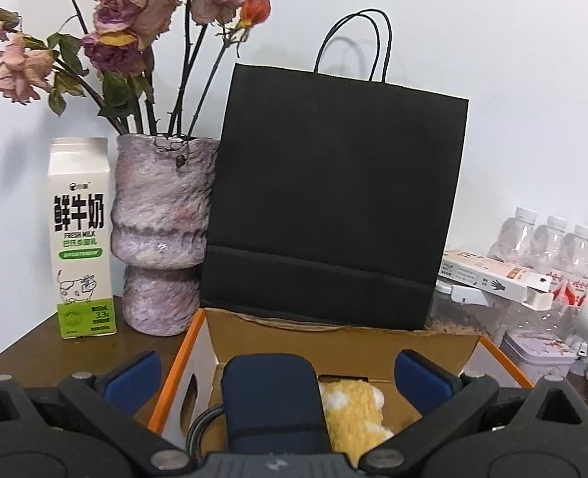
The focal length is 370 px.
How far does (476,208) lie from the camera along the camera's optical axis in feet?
1.555

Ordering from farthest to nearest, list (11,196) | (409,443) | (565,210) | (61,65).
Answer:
(11,196), (565,210), (61,65), (409,443)

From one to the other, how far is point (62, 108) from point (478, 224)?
0.549 metres

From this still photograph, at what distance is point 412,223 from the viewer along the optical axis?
1.212ft

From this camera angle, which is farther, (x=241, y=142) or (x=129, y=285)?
(x=129, y=285)

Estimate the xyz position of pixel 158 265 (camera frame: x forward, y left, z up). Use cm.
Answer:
(38.6, 15.0, -2.8)

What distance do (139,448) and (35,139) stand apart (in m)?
0.633

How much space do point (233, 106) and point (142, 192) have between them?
13.3 cm

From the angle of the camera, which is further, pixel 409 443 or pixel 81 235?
pixel 81 235

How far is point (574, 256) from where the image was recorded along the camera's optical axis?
444 millimetres

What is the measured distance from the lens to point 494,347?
1.179 feet

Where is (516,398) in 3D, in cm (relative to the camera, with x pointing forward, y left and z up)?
(7.9, -6.1, -4.2)

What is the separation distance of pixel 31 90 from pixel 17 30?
0.472 ft

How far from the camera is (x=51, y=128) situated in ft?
1.596

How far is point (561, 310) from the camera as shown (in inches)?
17.35

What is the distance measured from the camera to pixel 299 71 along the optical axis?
35.8cm

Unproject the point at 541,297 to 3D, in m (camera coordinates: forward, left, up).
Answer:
(0.334, -0.274, -0.060)

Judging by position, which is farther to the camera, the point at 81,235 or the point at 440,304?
the point at 440,304

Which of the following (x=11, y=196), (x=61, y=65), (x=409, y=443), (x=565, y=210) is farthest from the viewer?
(x=11, y=196)

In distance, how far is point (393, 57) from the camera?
0.438 metres

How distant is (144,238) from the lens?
1.244 ft

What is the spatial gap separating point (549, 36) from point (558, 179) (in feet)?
0.752

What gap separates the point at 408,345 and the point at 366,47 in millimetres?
381
